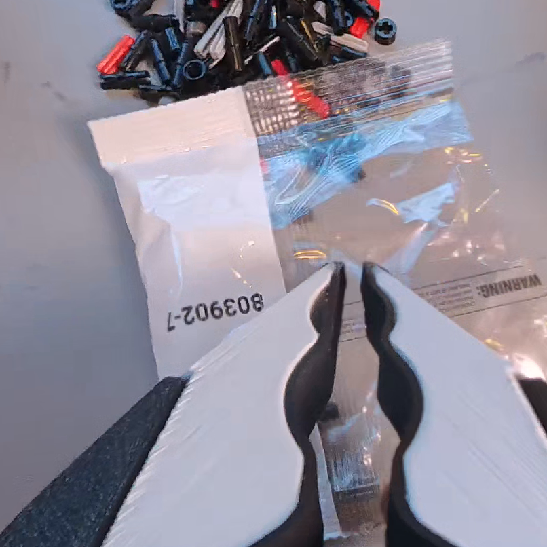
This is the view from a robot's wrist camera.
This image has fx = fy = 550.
Estimate depth: the spot at pixel (x=174, y=343).
A. 174 millimetres
B. 114 millimetres
C. 75 millimetres
D. 267 millimetres
A. 174 millimetres

The spot at pixel (x=58, y=505) and the spot at pixel (x=378, y=55): which one is nearer to the camera?
A. the spot at pixel (x=58, y=505)
B. the spot at pixel (x=378, y=55)
A. the spot at pixel (x=58, y=505)

What distance separates the spot at pixel (x=472, y=231) from the camera?
A. 293 millimetres
B. 168 millimetres
B. 168 millimetres

Along the viewing direction, how far away is the spot at pixel (x=300, y=223)?
A. 179 millimetres
B. 91 millimetres
A. 179 millimetres

